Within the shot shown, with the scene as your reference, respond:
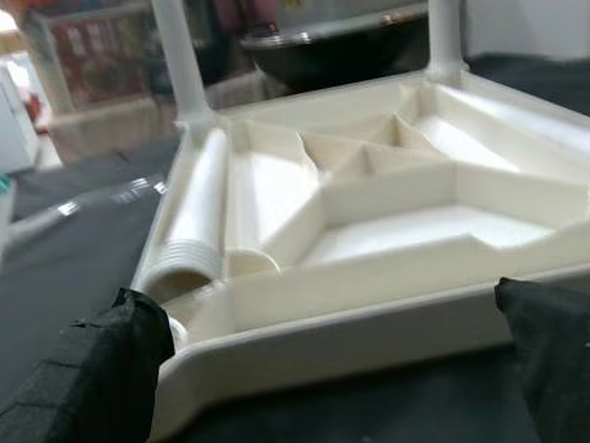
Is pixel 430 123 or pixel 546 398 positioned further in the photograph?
pixel 430 123

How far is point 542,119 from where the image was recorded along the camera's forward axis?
0.433 meters

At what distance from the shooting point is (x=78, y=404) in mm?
66

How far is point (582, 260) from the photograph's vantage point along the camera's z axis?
0.270 meters

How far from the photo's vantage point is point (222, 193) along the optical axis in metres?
0.421

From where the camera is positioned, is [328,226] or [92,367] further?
[328,226]

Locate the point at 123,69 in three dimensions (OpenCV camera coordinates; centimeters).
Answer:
(-36.6, -32.5, 117.0)

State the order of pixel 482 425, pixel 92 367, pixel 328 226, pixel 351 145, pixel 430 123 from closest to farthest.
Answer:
pixel 92 367
pixel 482 425
pixel 328 226
pixel 351 145
pixel 430 123

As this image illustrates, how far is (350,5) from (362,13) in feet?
0.082

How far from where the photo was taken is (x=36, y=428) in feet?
0.201

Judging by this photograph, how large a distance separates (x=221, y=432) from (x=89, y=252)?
0.832 ft

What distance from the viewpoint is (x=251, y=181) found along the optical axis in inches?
19.73

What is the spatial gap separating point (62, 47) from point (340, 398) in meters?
1.109

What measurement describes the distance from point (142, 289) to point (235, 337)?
2.54 inches

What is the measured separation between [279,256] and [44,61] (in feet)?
3.414

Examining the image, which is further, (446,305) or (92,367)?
(446,305)

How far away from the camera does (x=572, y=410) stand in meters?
0.077

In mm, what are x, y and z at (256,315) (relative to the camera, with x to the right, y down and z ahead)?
(-19, 48, 269)

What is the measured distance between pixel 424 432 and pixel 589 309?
0.147 meters

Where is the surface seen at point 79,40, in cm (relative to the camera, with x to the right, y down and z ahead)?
(-44.2, -37.1, 112.6)

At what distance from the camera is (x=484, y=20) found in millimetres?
958

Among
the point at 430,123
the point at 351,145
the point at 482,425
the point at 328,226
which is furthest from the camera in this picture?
the point at 430,123

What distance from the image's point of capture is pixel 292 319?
0.271 meters
